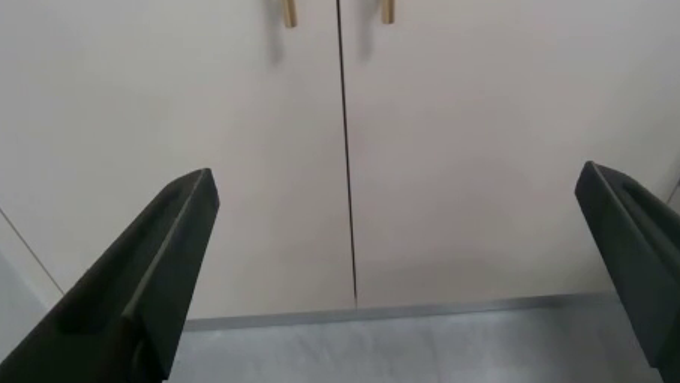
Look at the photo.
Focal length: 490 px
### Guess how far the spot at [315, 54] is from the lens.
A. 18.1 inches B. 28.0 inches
A

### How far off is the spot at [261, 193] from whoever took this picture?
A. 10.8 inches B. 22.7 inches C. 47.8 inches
B

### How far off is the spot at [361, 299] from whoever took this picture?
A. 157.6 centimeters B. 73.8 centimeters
B

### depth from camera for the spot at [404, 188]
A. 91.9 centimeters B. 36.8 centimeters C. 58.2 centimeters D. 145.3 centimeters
C

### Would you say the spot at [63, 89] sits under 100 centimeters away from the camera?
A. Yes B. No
A

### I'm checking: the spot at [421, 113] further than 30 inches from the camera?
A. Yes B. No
B

